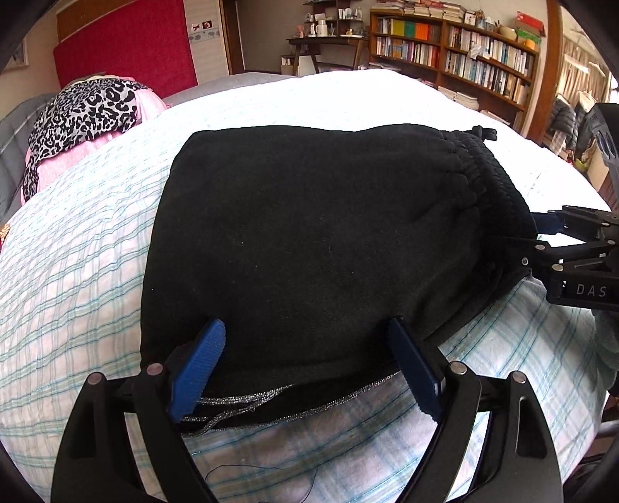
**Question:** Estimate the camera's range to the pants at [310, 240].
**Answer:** 0.131m from the camera.

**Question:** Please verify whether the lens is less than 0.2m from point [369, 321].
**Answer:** Yep

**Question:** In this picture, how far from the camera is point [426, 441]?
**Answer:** It's roughly 0.080m from the lens.

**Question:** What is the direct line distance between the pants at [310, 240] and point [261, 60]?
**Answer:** approx 5.088m

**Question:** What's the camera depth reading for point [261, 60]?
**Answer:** The camera is 3.408m from point [261, 60].

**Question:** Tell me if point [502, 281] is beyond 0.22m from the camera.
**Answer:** Nope

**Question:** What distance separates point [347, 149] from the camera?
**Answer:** It's about 0.175m away.

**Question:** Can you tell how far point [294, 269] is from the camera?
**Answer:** 0.123m or so.

